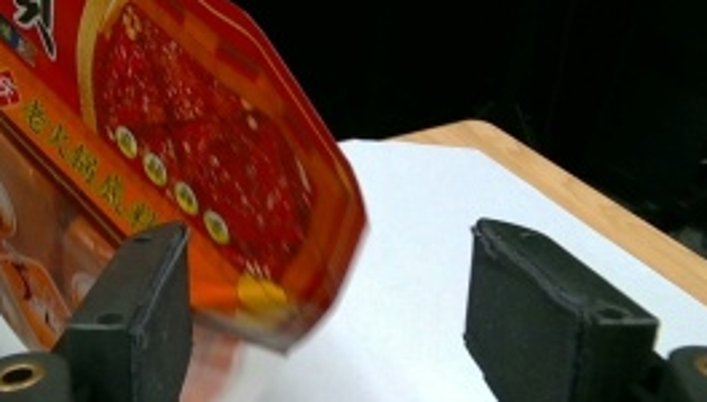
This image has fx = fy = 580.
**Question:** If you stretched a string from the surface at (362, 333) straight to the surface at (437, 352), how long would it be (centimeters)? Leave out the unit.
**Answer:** 5.0

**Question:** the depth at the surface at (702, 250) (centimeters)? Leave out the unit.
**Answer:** 163.0

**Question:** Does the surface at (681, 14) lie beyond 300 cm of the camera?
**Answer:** no

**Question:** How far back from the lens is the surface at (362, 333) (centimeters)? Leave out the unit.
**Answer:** 39.5

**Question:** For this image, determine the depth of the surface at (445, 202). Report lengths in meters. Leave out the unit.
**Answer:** 0.532

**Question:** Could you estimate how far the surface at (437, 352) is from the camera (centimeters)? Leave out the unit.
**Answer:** 38.8

